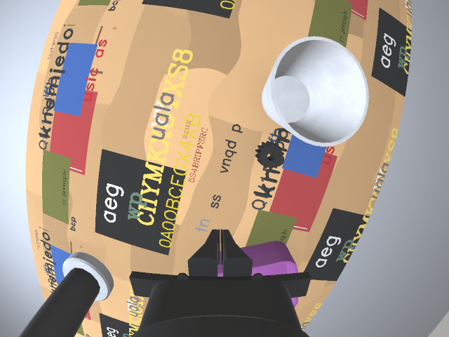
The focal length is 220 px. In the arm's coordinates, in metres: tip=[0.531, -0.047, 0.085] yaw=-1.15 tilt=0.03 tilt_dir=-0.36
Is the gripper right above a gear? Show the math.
Gear: pixel (272, 157)
Going straight down, the gripper lands at: (218, 185)
Gap right in the image ≈ 0.060 m
Gap up in the image ≈ 0.036 m
Image right, in the arm's axes = (cos(yaw), sin(yaw)) = (cos(-1.15), sin(-1.15)) = (0.408, -0.913)
Image up, in the arm's axes = (-sin(yaw), cos(yaw)) = (0.913, 0.408)
Move = gap right * image right + gap up * image up = 0.060 * (0.408, -0.913) + 0.036 * (0.913, 0.408) = (0.057, -0.040) m
Goal = tip + move = (0.531, -0.047) + (0.057, -0.040) = (0.588, -0.087) m
Distance to move = sqrt(0.057^2 + (-0.040)^2) = 0.070 m
Lined up (within 0.02 m)? 0.070 >= 0.02, so no
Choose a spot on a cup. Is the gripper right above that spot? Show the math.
Cup: pixel (317, 91)
Going straight down, the gripper lands at: (218, 185)
Gap right in the image ≈ 0.108 m
Gap up in the image ≈ 0.112 m
Image right, in the arm's axes = (cos(yaw), sin(yaw)) = (cos(-1.15), sin(-1.15)) = (0.408, -0.913)
Image up, in the arm's axes = (-sin(yaw), cos(yaw)) = (0.913, 0.408)
Move = gap right * image right + gap up * image up = 0.108 * (0.408, -0.913) + 0.112 * (0.913, 0.408) = (0.146, -0.053) m
Goal = tip + move = (0.531, -0.047) + (0.146, -0.053) = (0.677, -0.100) m
Distance to move = sqrt(0.146^2 + (-0.053)^2) = 0.155 m
Lined up (within 0.02 m)? 0.155 >= 0.02, so no
